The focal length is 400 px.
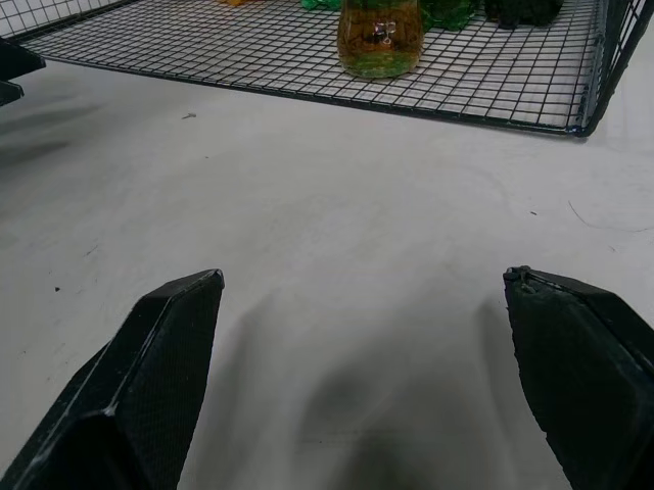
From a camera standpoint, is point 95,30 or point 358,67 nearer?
point 358,67

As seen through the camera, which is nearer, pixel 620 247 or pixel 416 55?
pixel 620 247

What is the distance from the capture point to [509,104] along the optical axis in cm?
22.2

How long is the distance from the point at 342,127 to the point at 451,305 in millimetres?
127

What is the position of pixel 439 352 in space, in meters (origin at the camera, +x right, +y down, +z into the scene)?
(0.034, 0.031, 0.117)

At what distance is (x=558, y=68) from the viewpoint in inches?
9.75

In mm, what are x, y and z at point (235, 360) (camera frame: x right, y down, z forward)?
(-26, 35, 121)

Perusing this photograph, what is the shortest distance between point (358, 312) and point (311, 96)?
0.16 m

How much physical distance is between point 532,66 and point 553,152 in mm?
103

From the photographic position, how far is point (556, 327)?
0.252 ft

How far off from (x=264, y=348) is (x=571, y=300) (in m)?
0.08

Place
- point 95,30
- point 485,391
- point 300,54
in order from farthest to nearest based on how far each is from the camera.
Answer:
point 95,30
point 300,54
point 485,391

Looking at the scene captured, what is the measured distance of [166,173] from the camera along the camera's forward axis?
20.3cm

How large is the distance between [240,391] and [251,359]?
0.01 m

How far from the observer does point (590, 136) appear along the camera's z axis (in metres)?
0.19

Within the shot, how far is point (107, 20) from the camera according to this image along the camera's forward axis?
0.43m

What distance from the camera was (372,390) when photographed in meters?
0.11

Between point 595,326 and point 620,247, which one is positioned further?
point 620,247

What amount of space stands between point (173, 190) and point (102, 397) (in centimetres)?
14.8

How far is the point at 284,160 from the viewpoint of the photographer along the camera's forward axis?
0.657 feet

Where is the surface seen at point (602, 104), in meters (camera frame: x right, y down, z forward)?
(0.128, -0.064, 0.184)

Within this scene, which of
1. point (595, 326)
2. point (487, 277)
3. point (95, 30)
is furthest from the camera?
point (95, 30)

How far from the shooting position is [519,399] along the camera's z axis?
10.4 cm
